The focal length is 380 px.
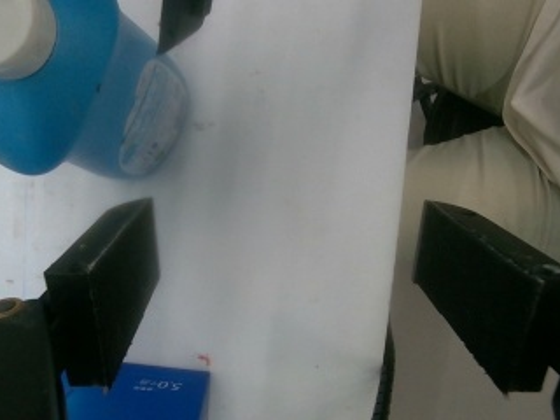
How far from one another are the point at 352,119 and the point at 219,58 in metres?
0.112

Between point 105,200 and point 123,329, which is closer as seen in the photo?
point 123,329

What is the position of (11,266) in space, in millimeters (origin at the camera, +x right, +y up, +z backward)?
(-218, -46, -289)

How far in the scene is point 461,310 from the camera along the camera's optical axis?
90mm

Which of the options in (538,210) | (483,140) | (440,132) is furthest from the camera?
(440,132)

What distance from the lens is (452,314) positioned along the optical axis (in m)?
0.094

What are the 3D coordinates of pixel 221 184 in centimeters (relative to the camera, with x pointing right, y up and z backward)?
(-4.6, 2.0, -29.5)

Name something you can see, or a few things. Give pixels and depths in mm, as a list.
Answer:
- blue box [140,394]: 261 mm
- bottle [69,97]: 127 mm

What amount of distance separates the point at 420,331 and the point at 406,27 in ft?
2.882

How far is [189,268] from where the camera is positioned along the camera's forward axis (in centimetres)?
29.9

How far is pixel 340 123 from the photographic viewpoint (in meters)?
0.298

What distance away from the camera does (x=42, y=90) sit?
12.0 cm

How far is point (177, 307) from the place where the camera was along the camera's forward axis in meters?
0.300

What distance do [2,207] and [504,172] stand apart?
491 millimetres

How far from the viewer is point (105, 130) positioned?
0.531 ft

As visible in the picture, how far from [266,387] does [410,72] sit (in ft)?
0.898

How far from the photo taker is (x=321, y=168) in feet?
0.982

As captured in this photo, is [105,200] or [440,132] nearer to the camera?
[105,200]
